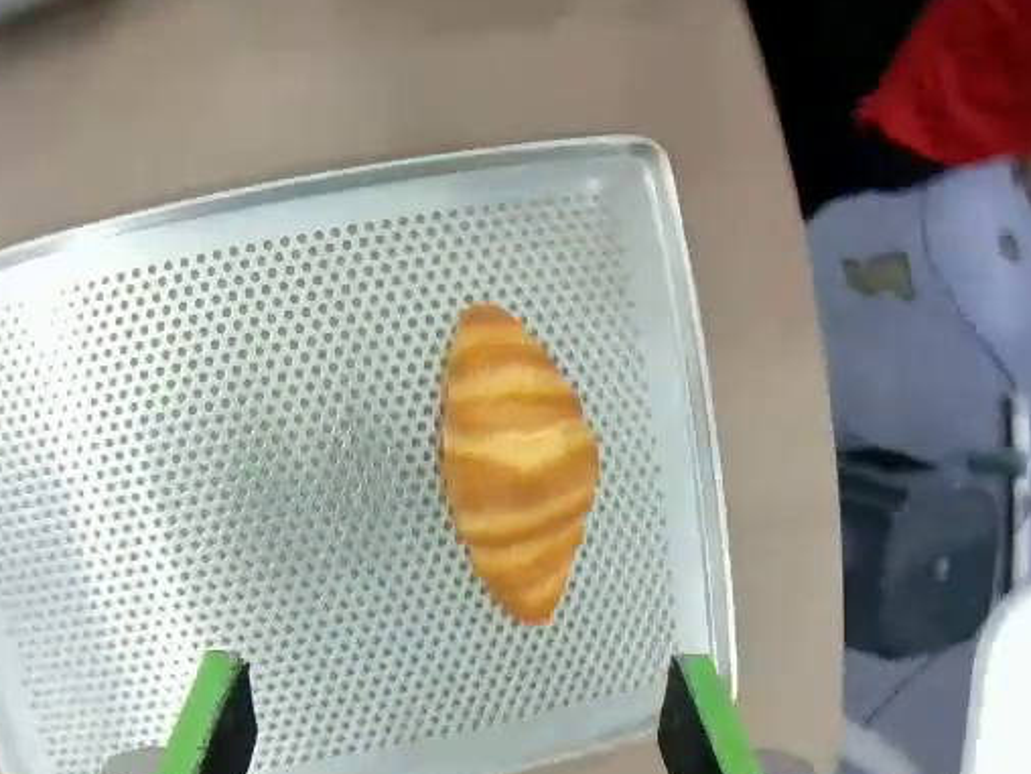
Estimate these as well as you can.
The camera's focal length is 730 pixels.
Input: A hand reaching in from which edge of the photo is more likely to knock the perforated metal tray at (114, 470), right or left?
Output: Left.
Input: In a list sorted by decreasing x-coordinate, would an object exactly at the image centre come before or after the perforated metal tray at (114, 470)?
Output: Before.
